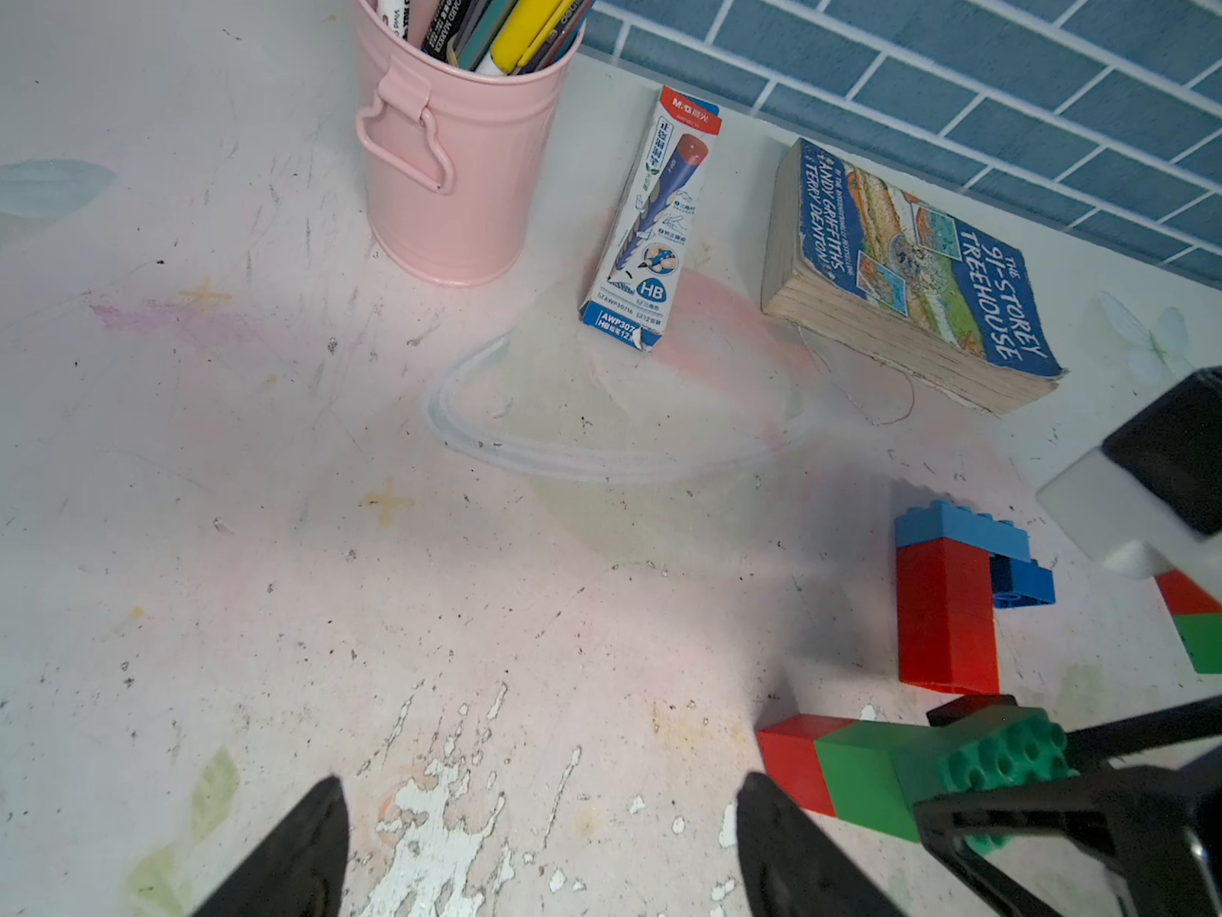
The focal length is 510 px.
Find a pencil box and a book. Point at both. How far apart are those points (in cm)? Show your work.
Pencil box: at (651, 230), depth ≈ 33.0 cm
Book: at (912, 270), depth ≈ 35.5 cm
Difference in the image plane ≈ 18.7 cm
Depth difference = 35.5 − 33.0 = 2.5 cm
Straight-line distance = √(difference in the image plane² + depth difference²) = √(18.7² + 2.5²) = 18.9 cm
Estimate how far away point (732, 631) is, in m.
0.286
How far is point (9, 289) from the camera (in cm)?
25.0
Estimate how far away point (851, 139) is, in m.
0.449
